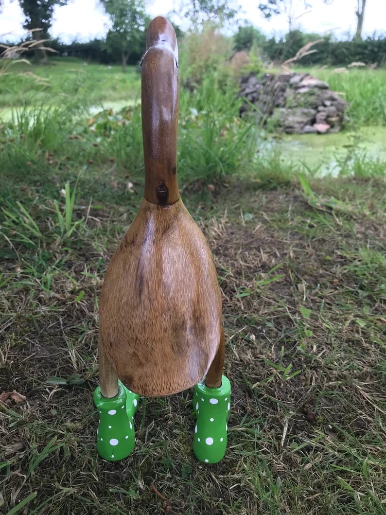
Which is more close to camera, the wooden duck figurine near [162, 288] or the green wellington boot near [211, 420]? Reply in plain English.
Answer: Going with the wooden duck figurine.
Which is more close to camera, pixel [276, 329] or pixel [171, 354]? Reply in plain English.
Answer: Going with pixel [171, 354].
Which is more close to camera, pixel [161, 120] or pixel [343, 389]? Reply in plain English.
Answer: Going with pixel [161, 120].
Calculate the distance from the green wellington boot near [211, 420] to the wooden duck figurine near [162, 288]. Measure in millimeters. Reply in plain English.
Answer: About 181 mm apart.
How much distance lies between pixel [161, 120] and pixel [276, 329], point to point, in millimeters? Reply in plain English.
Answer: Roughly 391 mm.
